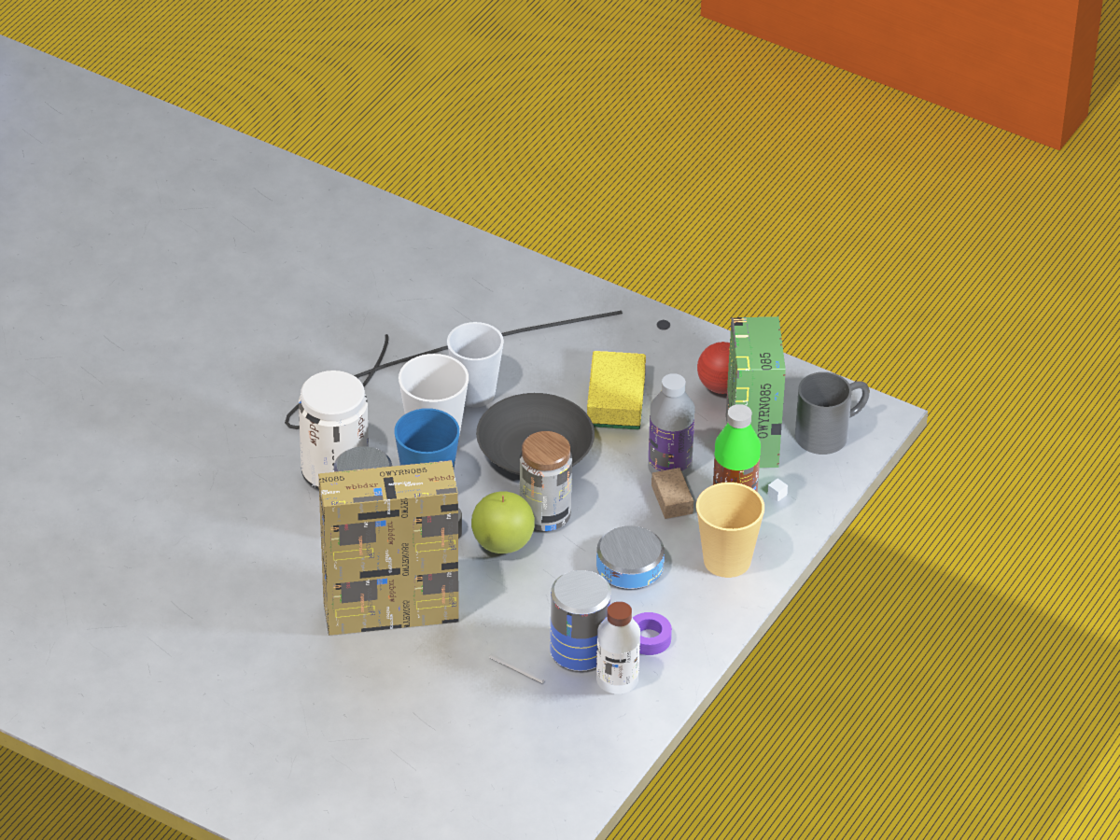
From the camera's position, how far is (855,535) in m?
6.450

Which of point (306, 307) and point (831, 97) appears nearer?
point (306, 307)

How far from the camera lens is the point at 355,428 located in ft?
17.135

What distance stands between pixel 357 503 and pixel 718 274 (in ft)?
6.651

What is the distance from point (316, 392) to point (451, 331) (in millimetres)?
242

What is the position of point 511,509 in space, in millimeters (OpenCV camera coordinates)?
(-60, 112, 5174)

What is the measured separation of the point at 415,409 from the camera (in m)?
5.274

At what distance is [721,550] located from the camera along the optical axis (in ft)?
16.896

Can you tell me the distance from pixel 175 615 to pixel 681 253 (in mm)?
1993

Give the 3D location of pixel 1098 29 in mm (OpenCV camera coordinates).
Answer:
(924, -671, 7062)

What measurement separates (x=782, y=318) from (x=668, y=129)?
0.520 meters

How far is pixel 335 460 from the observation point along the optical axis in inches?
204.06

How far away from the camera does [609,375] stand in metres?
5.403

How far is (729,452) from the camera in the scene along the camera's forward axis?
5.164 m

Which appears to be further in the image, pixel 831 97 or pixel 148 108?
pixel 831 97

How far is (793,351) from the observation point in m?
6.756

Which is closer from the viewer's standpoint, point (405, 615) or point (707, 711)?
point (405, 615)
